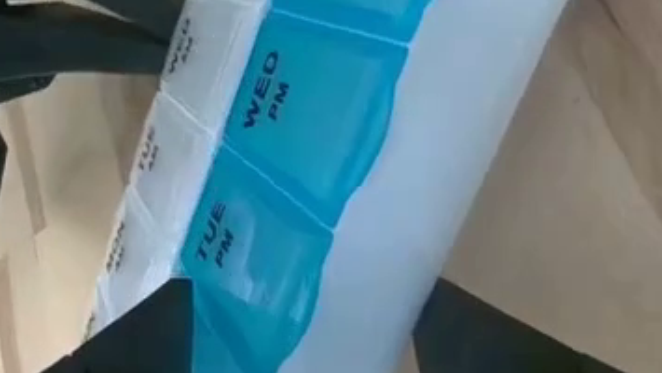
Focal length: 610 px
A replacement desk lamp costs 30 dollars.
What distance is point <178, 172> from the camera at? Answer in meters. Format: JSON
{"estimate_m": 0.121}
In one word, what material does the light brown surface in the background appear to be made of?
Wood
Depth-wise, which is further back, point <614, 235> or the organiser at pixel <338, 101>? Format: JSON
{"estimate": "point <614, 235>"}
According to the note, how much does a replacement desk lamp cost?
30 dollars
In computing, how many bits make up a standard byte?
Eight bits
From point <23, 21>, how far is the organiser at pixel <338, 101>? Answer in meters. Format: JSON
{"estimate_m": 0.078}
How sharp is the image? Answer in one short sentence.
The image is somewhat soft and blurry, though the large lettering is still readable.
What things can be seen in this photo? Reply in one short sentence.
A blue and white weekly pill organiser, dark gripper parts and a light brown surface are in view.
